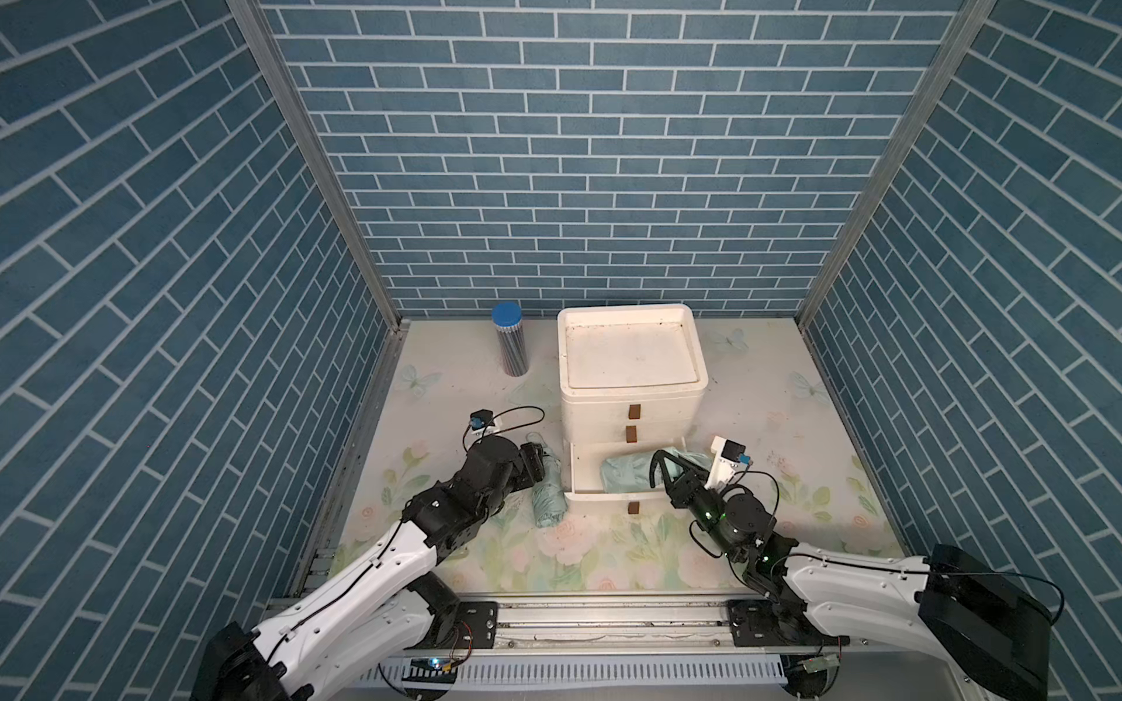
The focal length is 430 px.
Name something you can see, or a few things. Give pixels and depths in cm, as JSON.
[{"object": "metal base rail", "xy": [527, 626], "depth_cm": 76.7}, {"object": "white slotted cable duct", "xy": [721, 670], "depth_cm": 71.6}, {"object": "blue lid pencil tube", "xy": [506, 316], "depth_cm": 96.1}]
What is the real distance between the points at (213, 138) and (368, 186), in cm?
30.6
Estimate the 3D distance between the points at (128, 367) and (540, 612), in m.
0.706
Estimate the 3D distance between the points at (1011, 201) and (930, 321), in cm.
23.7
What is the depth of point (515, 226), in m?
1.045
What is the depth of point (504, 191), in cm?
97.4
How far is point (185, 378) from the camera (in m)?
0.611
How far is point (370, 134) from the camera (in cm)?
87.8
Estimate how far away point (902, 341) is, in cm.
90.1
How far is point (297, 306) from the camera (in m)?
0.852
